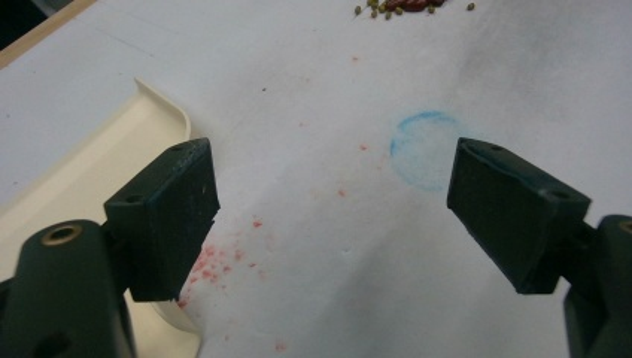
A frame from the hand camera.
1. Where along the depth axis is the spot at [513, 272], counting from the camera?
about 7.9 cm
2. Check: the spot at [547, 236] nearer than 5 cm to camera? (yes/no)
no
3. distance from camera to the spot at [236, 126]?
about 20.5 cm
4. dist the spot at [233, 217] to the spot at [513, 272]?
about 13.1 cm
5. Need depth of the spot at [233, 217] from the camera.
about 17.2 cm
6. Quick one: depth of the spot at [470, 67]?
about 18.8 cm
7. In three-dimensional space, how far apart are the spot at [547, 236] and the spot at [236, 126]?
about 17.5 cm
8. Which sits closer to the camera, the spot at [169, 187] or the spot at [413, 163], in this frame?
the spot at [169, 187]
